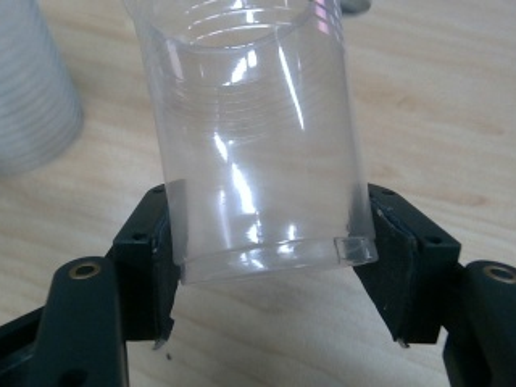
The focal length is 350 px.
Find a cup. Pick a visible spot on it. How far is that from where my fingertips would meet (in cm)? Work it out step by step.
Where the fingertips would meet: pixel (260, 213), depth ≈ 11.2 cm
Cup: pixel (244, 57), depth ≈ 7.8 cm
Ahead = object depth - fingertip depth = 7.8 - 11.2 = -3.4 cm
Right of the fingertips ≈ -0.6 cm
Down from the fingertips ≈ -3.7 cm
Total distance = √(ahead² + right² + down²) = √((-3.4)² + (-0.6)² + (-3.7)²) = 5.1 cm
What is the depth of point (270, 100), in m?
0.077
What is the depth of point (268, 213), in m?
0.075
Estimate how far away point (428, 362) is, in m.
0.141
